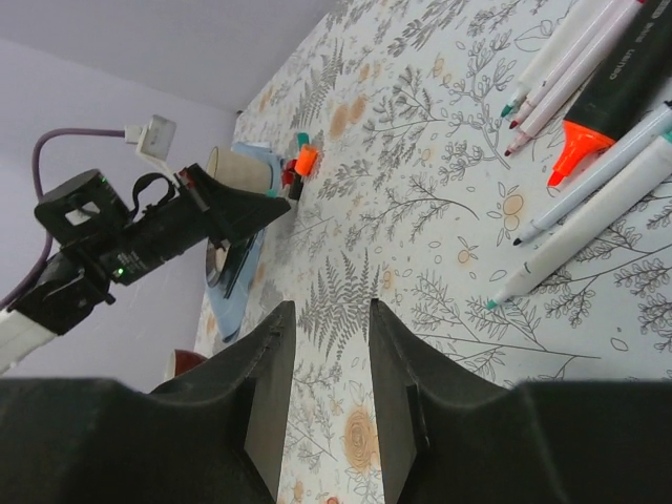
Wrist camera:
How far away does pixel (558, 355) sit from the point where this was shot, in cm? 18.3 centimeters
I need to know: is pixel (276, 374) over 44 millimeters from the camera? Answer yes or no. yes
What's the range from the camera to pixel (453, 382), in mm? 76 millimeters
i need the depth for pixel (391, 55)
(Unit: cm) 36.9 centimeters
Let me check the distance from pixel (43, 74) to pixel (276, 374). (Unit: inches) 40.5 inches
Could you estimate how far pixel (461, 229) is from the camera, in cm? 25.2 centimeters
